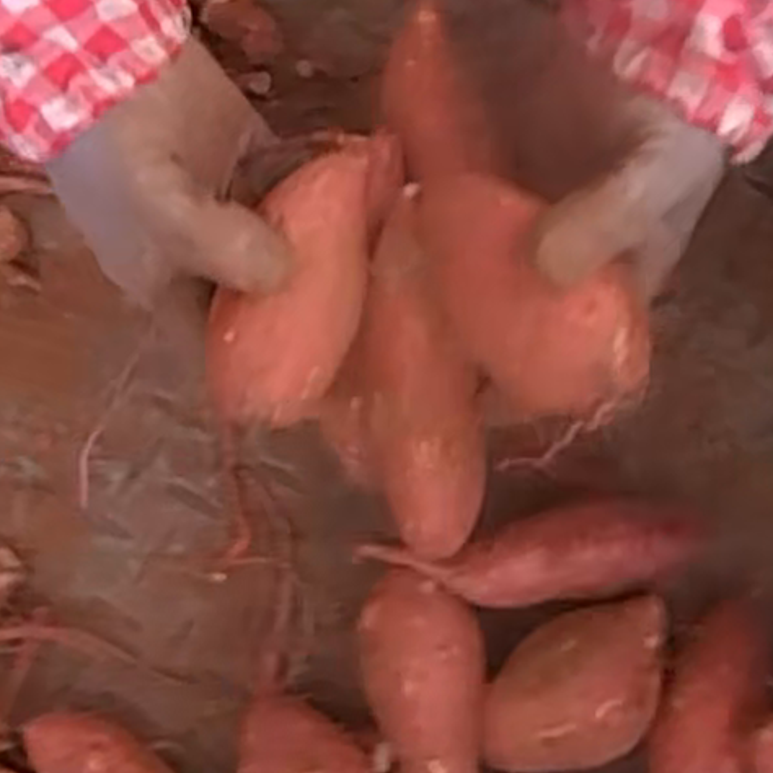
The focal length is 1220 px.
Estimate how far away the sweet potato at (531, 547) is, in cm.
48.7
